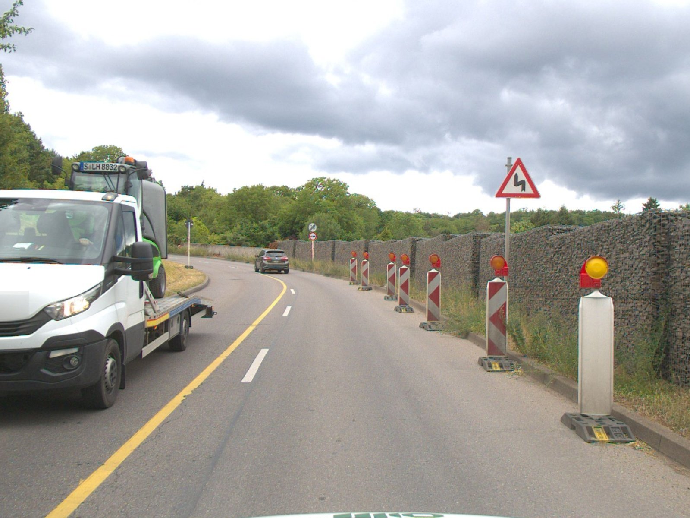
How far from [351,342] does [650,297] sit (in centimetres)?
562

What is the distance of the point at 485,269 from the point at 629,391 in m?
10.4

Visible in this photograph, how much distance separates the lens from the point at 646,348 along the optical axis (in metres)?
7.81

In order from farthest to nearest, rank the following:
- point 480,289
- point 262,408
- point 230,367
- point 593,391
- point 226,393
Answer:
point 480,289 > point 230,367 > point 226,393 > point 262,408 > point 593,391

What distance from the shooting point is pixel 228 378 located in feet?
29.0

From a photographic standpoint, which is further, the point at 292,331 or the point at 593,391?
the point at 292,331

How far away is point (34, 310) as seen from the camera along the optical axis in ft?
22.2

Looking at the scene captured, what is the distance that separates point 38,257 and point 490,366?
5938mm

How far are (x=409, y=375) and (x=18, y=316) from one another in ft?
15.5

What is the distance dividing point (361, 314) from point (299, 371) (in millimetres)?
8877

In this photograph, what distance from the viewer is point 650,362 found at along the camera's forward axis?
792 cm

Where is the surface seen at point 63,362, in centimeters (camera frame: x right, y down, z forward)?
(-272, 95, 676)

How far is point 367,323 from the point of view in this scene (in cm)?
1592

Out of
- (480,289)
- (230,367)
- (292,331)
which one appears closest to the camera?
(230,367)

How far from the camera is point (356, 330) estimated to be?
14505 millimetres

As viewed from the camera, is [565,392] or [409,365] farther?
[409,365]

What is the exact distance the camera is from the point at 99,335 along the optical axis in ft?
22.8

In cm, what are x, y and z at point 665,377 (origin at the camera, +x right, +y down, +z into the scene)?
(373, 131, 807)

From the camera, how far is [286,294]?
83.9ft

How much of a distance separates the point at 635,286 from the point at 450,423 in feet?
12.2

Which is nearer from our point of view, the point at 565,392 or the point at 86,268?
the point at 86,268

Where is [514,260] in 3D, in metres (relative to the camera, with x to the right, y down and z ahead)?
(3.54, 0.03, 14.51)

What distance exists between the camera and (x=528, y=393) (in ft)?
26.5
